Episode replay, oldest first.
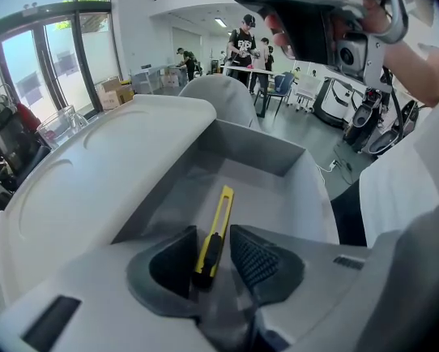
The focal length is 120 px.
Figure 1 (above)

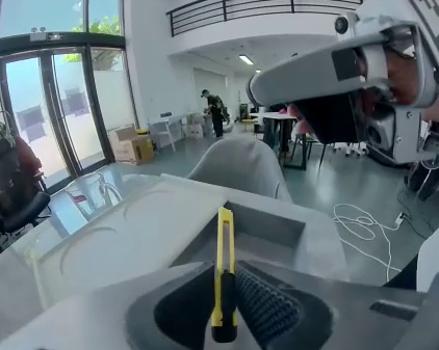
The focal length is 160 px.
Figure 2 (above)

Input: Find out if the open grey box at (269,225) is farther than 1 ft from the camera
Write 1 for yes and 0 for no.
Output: 0
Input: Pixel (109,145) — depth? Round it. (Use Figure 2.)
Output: 9 ft.
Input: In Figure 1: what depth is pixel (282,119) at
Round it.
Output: 6 ft.
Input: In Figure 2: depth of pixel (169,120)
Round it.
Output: 10 ft.
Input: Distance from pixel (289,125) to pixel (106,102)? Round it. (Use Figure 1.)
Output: 12 ft.
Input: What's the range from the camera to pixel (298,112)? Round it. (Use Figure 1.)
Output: 8 ft.
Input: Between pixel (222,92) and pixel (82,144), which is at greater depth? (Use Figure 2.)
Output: Pixel (222,92).
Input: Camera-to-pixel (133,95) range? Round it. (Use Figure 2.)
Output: 10 ft.
